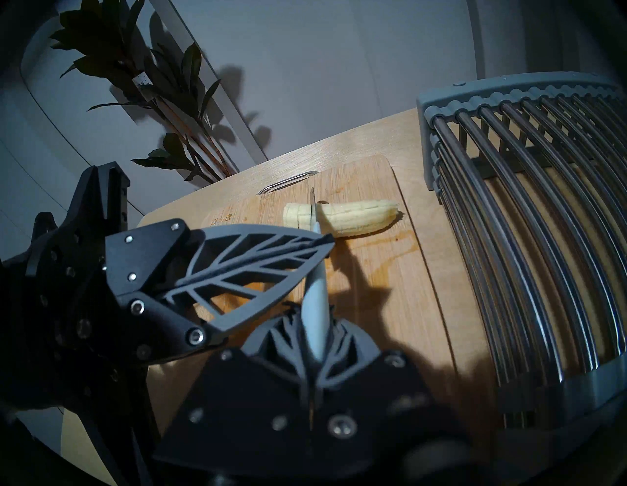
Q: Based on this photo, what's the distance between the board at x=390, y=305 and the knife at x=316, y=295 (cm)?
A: 8.0 cm
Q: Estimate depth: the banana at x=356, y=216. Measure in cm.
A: 19.2 cm
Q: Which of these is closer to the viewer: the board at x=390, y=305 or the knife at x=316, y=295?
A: the knife
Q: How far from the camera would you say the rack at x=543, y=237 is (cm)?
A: 8.5 cm
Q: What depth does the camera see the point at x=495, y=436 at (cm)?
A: 10.0 cm
